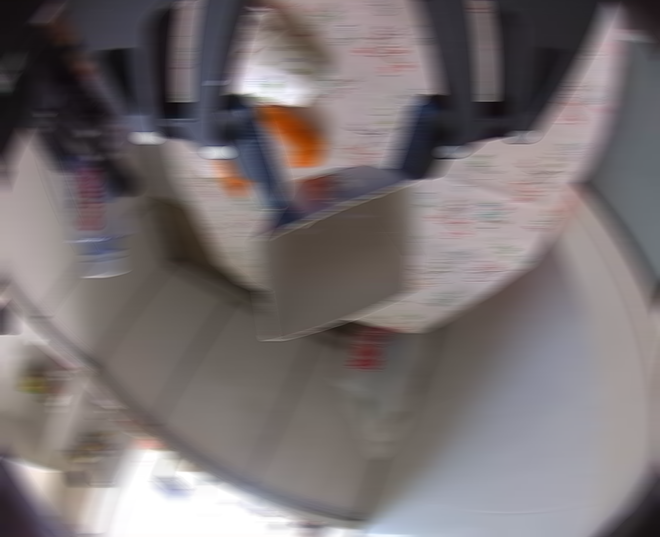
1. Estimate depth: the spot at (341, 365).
about 94.1 centimeters
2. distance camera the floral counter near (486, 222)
about 27.7 centimeters
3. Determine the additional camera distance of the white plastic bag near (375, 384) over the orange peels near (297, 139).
about 44.8 centimeters
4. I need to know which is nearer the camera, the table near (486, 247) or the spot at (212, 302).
the table near (486, 247)
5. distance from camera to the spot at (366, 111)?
about 24.0 centimeters
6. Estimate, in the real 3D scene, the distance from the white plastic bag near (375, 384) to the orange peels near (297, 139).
about 70.0 centimeters
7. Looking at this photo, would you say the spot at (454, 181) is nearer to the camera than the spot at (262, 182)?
nope
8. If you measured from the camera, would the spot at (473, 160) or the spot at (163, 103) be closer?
the spot at (163, 103)
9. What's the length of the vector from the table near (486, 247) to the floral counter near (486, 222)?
about 4.0 centimeters
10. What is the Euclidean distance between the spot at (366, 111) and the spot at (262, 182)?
about 20.9 centimeters
